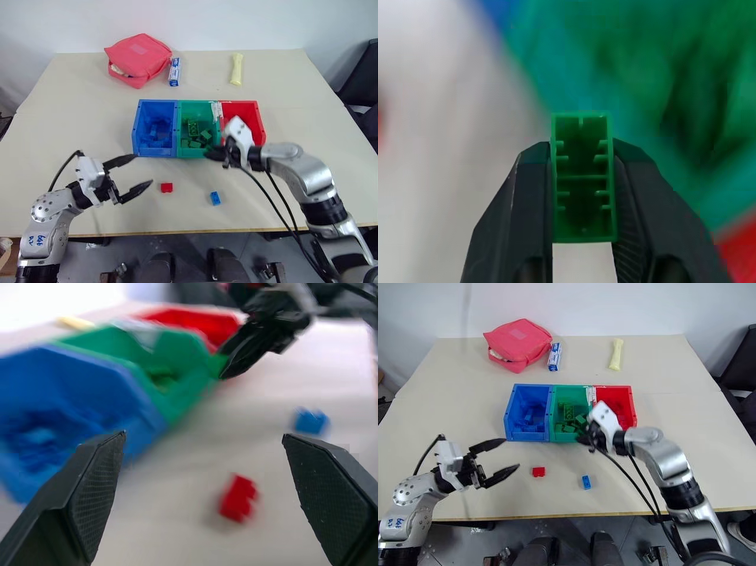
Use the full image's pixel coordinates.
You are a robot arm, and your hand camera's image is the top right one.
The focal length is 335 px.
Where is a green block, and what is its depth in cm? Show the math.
Location: (583, 178)
Endpoints: (582, 113), (585, 242)
Size in pixels = √((585 − 582)² + (242 − 113)²) = 129 px
Real size ≈ 3.4 cm
Distance = focal length × real size / size in pixels = 335 × 3.4 / 129 = 8.8 cm
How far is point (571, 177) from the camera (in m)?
0.087
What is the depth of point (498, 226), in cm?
6.3
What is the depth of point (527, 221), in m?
0.062
